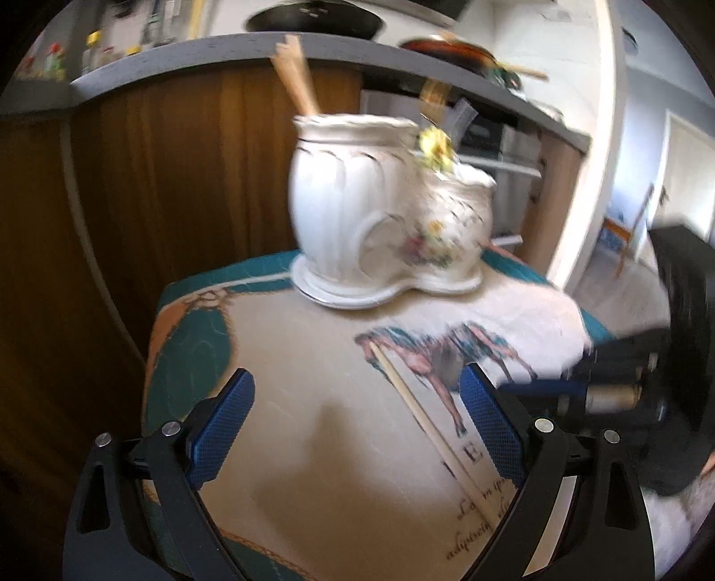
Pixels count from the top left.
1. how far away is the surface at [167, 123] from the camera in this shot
0.257 m
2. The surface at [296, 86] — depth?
0.138 m
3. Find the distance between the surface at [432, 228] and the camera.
0.203 m
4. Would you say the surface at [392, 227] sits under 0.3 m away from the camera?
Yes
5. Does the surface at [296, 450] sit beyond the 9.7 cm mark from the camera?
Yes
